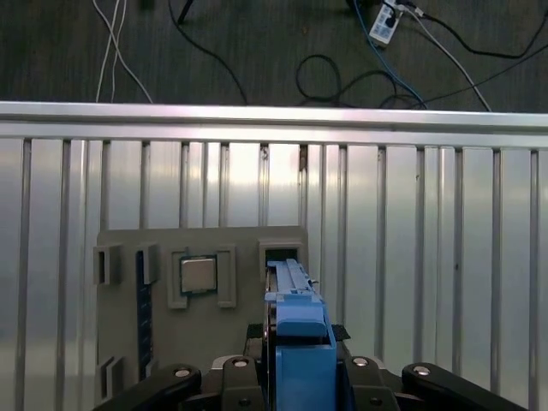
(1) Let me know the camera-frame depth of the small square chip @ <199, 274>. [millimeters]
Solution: 323 millimeters.
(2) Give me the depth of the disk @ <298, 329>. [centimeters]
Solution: 13 centimeters.
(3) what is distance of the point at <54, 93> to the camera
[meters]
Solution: 1.18 meters.
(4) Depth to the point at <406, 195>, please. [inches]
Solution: 14 inches.
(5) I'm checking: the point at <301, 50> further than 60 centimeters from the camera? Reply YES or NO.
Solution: YES.
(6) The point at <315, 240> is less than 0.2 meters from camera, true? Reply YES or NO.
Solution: NO.
